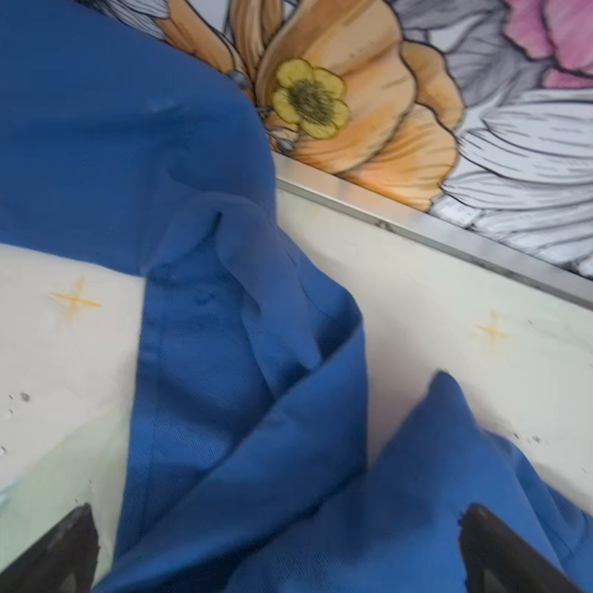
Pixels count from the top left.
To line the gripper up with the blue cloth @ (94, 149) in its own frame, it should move 12 cm left and 7 cm up.
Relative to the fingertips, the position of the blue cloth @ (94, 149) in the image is higher.
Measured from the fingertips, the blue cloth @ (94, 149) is 25 cm away.
